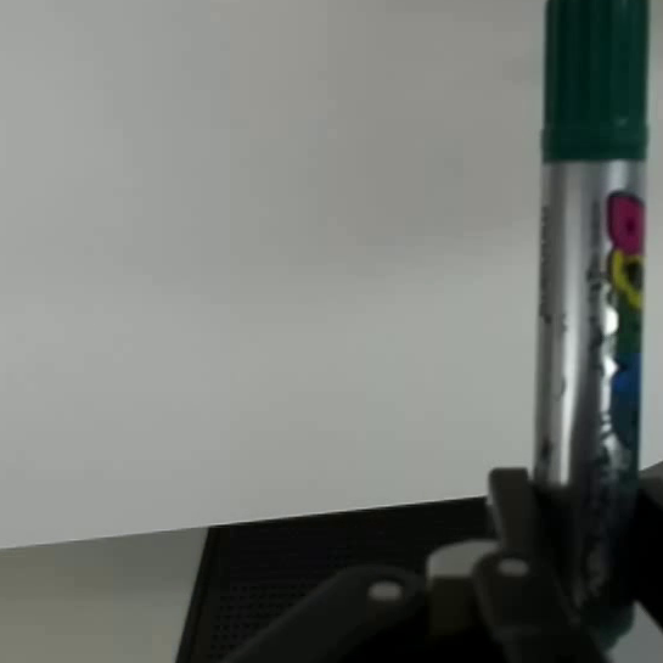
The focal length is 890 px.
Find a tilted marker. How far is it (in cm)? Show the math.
Position in the image: (590, 298)
Opposite edges: (538, 295), (643, 298)
Apparent span = √((643 − 538)² + (298 − 295)²) = 105 px
Actual span ≈ 1.8 cm
Depth = focal length × actual span / apparent span = 890 × 1.8 / 105 = 15.3 cm
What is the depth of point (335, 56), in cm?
31.4
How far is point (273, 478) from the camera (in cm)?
51.4
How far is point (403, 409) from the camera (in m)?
0.460
